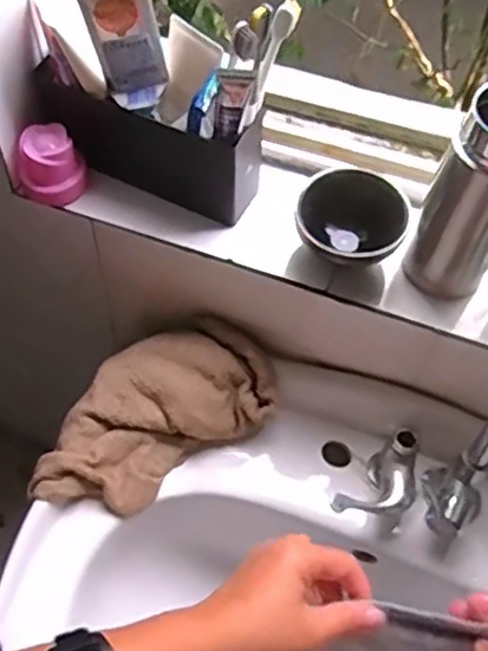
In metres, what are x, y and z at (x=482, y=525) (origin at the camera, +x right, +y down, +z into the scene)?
(0.195, 0.164, 0.663)

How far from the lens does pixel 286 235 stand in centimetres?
64.6

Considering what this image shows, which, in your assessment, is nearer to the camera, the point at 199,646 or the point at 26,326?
the point at 199,646

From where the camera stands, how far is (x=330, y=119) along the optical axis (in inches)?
27.13

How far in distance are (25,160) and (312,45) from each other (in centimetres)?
212.9

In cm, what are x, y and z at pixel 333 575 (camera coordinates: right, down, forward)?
(5.7, 16.5, 51.6)

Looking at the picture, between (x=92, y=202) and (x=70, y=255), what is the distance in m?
0.852

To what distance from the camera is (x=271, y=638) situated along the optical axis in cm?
48.3

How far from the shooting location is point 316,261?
0.593 m

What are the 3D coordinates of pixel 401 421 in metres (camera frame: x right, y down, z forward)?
(0.134, 0.081, 0.677)

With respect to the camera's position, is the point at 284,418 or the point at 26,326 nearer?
the point at 284,418

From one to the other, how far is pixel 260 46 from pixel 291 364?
299 millimetres

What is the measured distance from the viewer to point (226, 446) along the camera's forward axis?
0.705 m

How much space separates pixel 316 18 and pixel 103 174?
2009mm

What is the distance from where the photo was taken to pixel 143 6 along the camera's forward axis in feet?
1.688

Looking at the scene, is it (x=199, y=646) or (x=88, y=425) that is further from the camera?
(x=88, y=425)

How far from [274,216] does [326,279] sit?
0.274 ft

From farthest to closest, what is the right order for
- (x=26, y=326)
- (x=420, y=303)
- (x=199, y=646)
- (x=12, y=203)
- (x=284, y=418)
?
(x=26, y=326), (x=12, y=203), (x=284, y=418), (x=420, y=303), (x=199, y=646)

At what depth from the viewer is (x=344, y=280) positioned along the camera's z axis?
601mm

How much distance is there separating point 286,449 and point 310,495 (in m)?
0.047

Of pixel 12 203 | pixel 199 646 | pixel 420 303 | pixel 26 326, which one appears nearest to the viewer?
pixel 199 646

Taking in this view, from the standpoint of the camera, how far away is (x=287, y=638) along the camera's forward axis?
0.485m

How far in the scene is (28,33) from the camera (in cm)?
56.7
